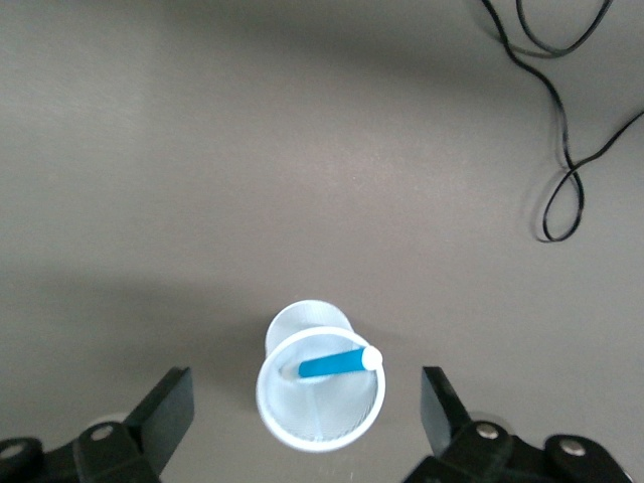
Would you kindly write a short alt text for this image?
A robot gripper's view of a white container and a blue and white pen-like object on a plain grey surface, with a black cable nearby.
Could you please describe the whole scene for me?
A white, cup-like container sits on a plain greyish surface, with a blue and white marker-like object in or across its opening. Two black gripper fingers reach in from the bottom corners of the view. A thin black cable curls across the upper right.
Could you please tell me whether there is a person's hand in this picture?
No, there is no hand in view.
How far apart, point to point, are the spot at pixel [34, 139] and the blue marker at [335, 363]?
approx 30.9 cm
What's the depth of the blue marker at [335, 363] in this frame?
Close to 28.1 cm.
